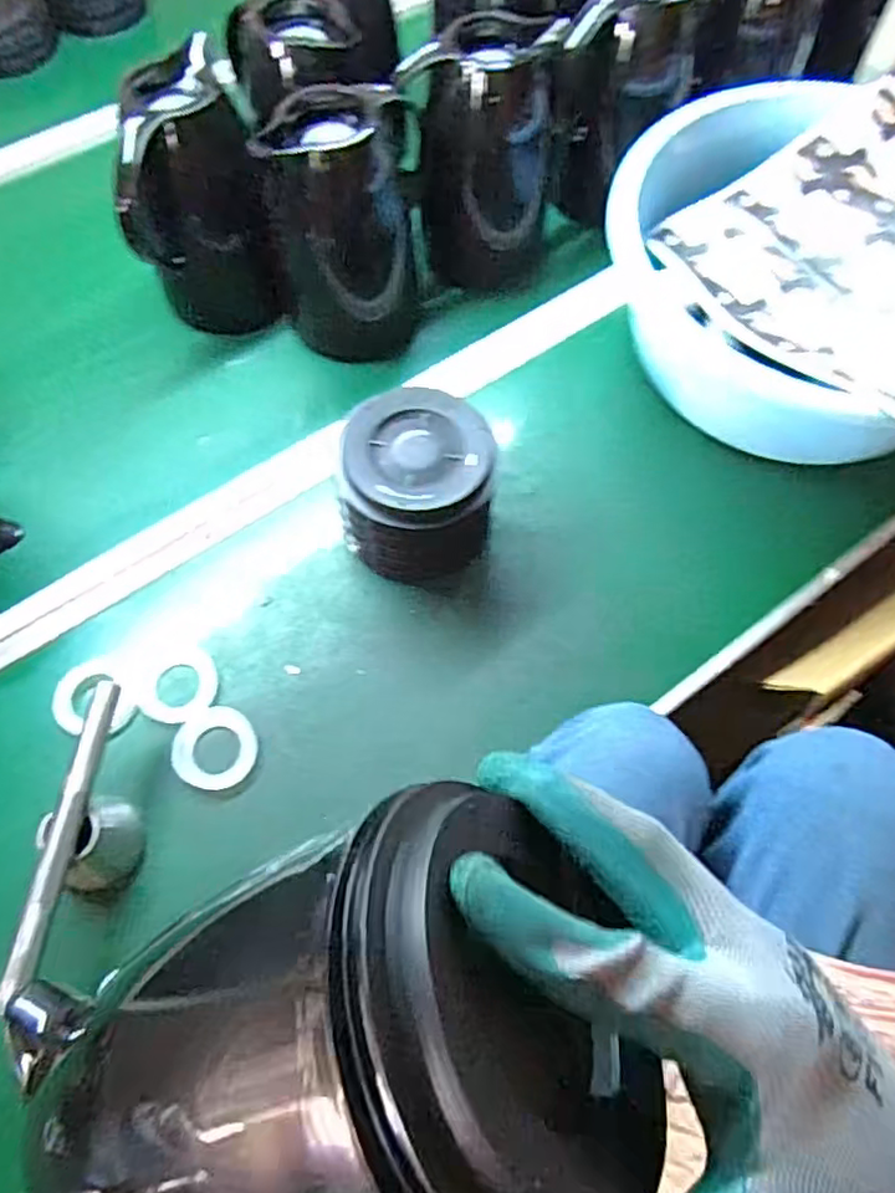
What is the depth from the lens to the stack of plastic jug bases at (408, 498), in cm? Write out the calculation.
Edge pixels: (417, 387), (417, 585)
Physical span across the view ~ 15.7 cm
Span in the image = 585 - 387 = 198 px
Focal length ~ 750 px
Distance from the camera = focal length * physical span / span in the image = 750 * 15.7 / 198 = 59.5 cm
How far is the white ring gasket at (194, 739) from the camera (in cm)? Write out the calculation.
Edge pixels: (171, 749), (259, 748)
Physical span across the view ~ 6.5 cm
Span in the image = sqrt((259 - 171)**2 + (749 - 748)**2) = 88 px
Distance from the camera = focal length * physical span / span in the image = 750 * 6.5 / 88 = 55.4 cm
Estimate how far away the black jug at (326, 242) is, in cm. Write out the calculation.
Edge pixels: (323, 85), (349, 363)
Physical span across the view ~ 24.5 cm
Span in the image = sqrt((349 - 323)**2 + (363 - 85)**2) = 279 px
Distance from the camera = focal length * physical span / span in the image = 750 * 24.5 / 279 = 65.9 cm
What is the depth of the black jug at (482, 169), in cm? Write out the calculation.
Edge pixels: (490, 10), (458, 289)
Physical span across the view ~ 26.0 cm
Span in the image = sqrt((490 - 458)**2 + (289 - 10)**2) = 281 px
Distance from the camera = focal length * physical span / span in the image = 750 * 26.0 / 281 = 69.4 cm
